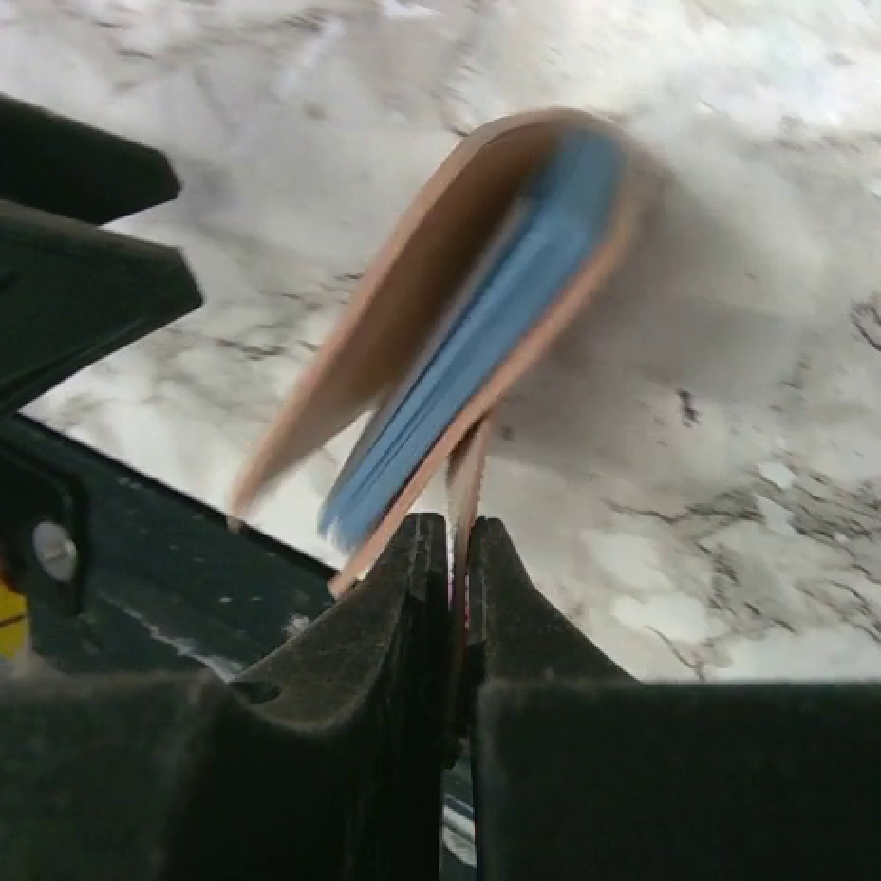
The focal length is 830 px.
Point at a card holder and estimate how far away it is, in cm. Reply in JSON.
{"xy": [494, 262], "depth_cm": 13.9}
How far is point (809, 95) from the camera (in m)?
0.172
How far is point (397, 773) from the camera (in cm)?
6.7
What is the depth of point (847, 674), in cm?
19.9
